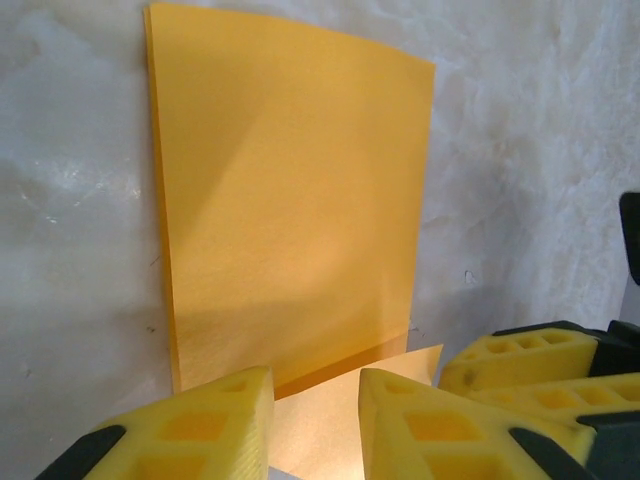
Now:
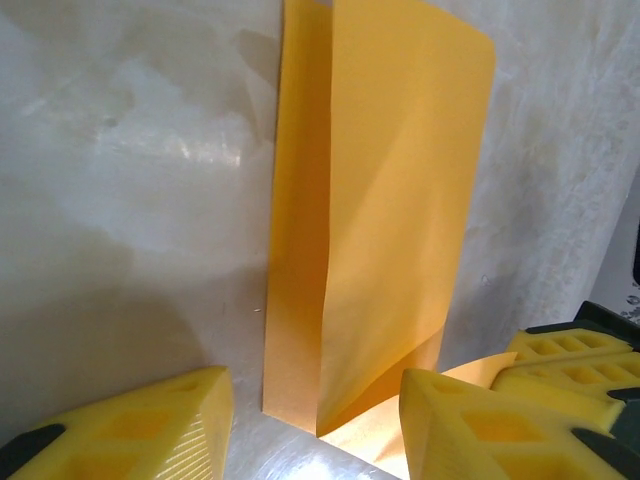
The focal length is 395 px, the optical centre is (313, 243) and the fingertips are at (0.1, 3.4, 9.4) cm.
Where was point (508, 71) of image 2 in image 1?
[454, 61]
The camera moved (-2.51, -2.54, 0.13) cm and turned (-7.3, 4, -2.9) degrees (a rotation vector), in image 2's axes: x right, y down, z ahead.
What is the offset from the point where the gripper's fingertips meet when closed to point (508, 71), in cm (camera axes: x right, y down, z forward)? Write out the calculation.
Match in image 1: (454, 61)
Lens distortion: small
Without the rotation = (454, 61) rotated by (7.3, -4, 2.9) degrees = (443, 8)
Disparity in x = 443 - 508 = -65 px
Pixels from centre = 443 - 313 = 130 px
Depth = (focal length * move right - pixels from centre * move ahead) / disparity = (395 * (-2.51) - 130 * 0.13) / (-65) = (-991.45 - 16.9) / (-65) = -1008.35 / (-65) = 15.5 cm
Right of the camera: about 7.8 cm
Down from the camera: about -6.8 cm
Offset = (right, down, depth) - fingertips = (7.8, -6.8, 15.5) - (0.1, 3.4, 9.4) = (7.7, -10.2, 6.1) cm
Is that point where the fingertips would close? no
